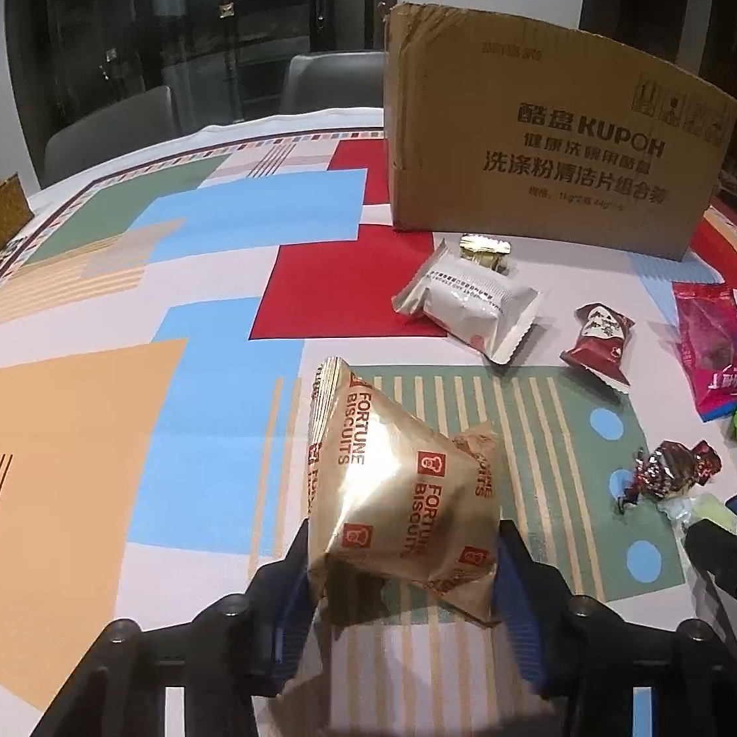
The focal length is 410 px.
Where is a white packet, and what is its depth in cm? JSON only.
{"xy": [483, 307], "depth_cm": 16.7}
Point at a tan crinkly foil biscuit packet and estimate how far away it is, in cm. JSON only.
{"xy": [403, 500], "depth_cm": 9.4}
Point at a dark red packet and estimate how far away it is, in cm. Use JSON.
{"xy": [596, 352], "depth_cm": 16.5}
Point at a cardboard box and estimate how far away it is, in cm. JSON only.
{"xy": [523, 126], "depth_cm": 17.6}
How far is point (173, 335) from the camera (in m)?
0.19
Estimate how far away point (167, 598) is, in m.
0.12
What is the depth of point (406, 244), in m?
0.23
